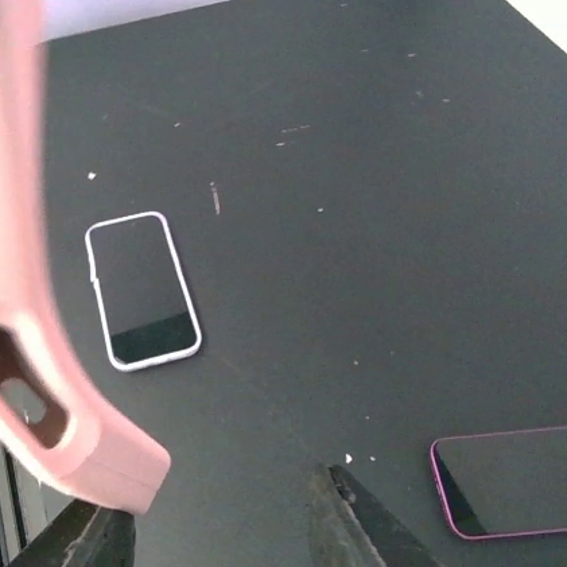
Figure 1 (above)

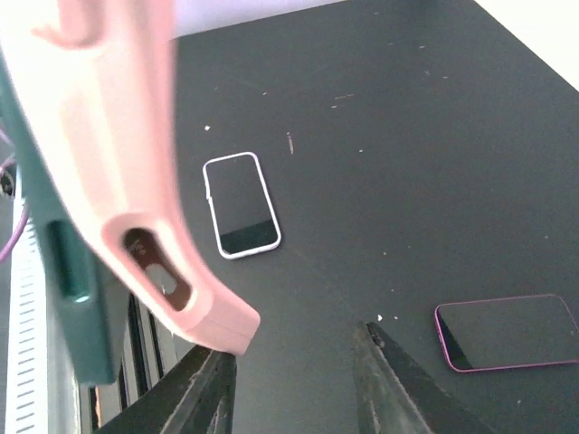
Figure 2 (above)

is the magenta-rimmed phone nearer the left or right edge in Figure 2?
Right
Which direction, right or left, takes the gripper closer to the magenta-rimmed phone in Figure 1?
Right
